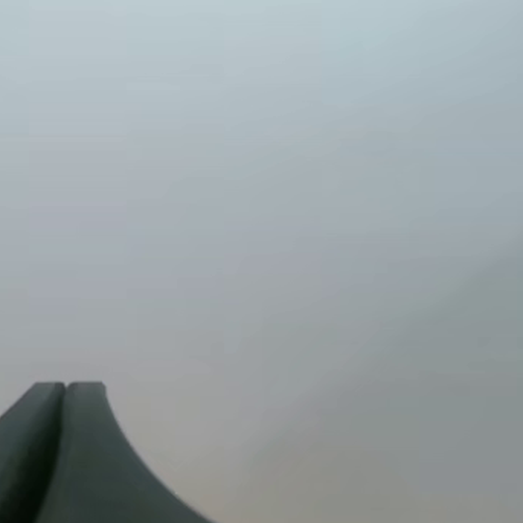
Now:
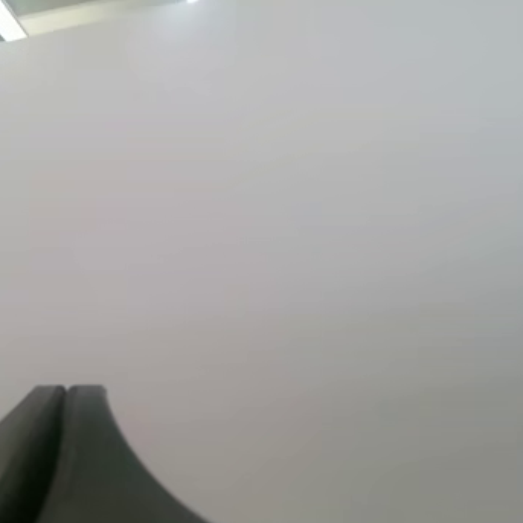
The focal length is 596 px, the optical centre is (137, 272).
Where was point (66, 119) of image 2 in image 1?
out of view
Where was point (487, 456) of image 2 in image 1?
[404, 143]
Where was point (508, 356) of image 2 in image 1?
[438, 44]
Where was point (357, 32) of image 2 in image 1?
out of view
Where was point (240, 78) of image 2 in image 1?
out of view
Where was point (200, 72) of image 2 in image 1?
out of view
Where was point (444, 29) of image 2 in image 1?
out of view
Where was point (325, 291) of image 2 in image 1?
out of view
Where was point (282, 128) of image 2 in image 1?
out of view
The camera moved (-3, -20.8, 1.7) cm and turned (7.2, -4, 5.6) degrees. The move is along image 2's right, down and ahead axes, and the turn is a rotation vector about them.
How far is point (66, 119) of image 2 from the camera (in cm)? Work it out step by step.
Same point in image 1: out of view, so can't triangulate
Depth: about 48.3 cm
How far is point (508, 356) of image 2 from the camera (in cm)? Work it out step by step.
Same point in image 1: (438, 44)
Lens distortion: too large to triangulate
Depth: about 44.6 cm
